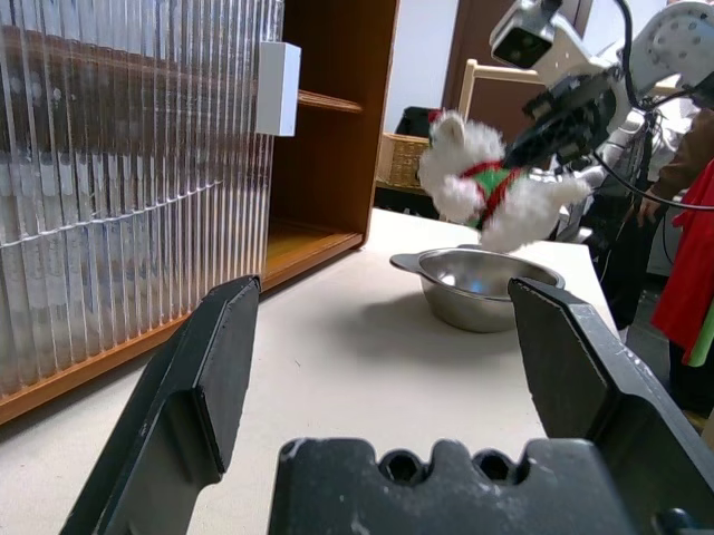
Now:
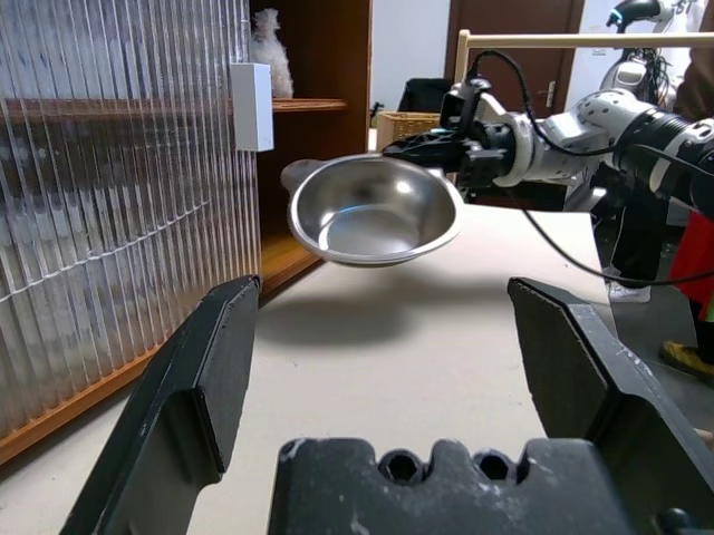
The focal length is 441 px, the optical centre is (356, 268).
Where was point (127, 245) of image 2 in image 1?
[134, 213]
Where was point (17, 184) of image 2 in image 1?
[24, 124]
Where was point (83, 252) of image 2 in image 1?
[85, 213]
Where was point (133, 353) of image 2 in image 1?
[125, 335]
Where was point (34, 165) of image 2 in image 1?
[46, 107]
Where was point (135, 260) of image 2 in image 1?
[140, 231]
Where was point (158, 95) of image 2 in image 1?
[186, 59]
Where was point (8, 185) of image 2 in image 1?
[14, 124]
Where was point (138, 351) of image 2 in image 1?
[131, 333]
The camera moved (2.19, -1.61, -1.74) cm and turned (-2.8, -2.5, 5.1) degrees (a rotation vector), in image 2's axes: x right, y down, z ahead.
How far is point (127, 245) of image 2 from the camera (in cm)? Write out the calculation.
In image 1: (134, 213)
Lens distortion: small
With the camera's turn undone = (134, 213) rotated by (2.8, 2.5, -5.1) degrees = (151, 211)
Disparity in y = 211 - 245 = -34 px
Pixels from centre = 211 - 268 = -57 px
Depth = (focal length · move down - pixels from centre · move ahead) / disparity = (441 · (-1.61) - (-57) · (-1.74)) / (-34) = (-710.01 - 99.18) / (-34) = -809.19 / (-34) = 23.8 cm
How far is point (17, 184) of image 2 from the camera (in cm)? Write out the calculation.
In image 1: (24, 124)
Lens distortion: small
With the camera's turn undone = (24, 124) rotated by (2.8, 2.5, -5.1) degrees = (36, 134)
Disparity in y = 134 - 184 = -50 px
Pixels from centre = 134 - 268 = -134 px
Depth = (focal length · move down - pixels from centre · move ahead) / disparity = (441 · (-1.61) - (-134) · (-1.74)) / (-50) = (-710.01 - 233.16) / (-50) = -943.17 / (-50) = 18.9 cm
